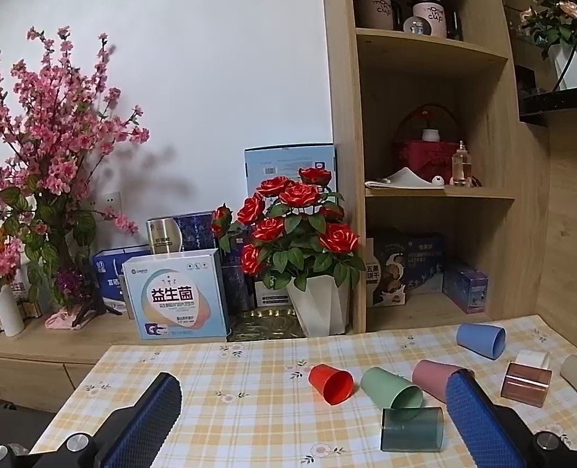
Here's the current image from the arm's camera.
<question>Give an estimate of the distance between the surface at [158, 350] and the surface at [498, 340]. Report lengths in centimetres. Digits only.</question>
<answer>82.5</answer>
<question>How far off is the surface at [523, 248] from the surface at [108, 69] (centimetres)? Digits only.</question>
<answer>149.1</answer>
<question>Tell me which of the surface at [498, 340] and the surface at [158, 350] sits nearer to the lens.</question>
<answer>surface at [498, 340]</answer>
